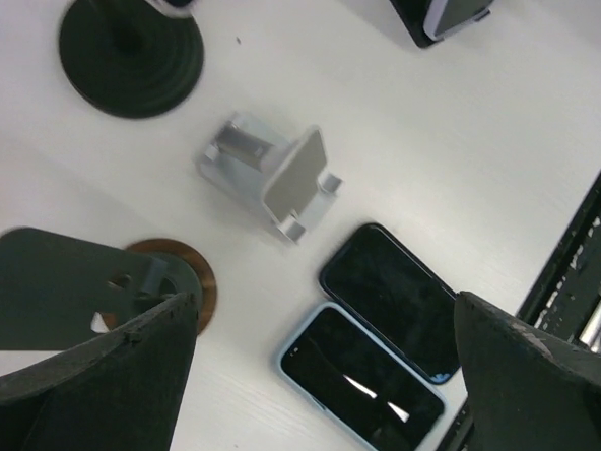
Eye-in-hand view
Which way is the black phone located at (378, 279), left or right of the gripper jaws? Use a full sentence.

For alignment with the black phone located at (378, 279), the direction of travel is right.

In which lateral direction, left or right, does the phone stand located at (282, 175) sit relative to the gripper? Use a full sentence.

For alignment with the phone stand located at (282, 175), the direction of travel is left.

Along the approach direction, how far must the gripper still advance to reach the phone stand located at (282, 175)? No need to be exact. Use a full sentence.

The along-axis distance from the fingertips to the phone stand located at (282, 175) works out to 135 mm.

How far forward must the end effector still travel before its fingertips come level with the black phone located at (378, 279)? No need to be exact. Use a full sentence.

Along the tool axis, the black phone located at (378, 279) sits beyond the tool tip by 138 mm.

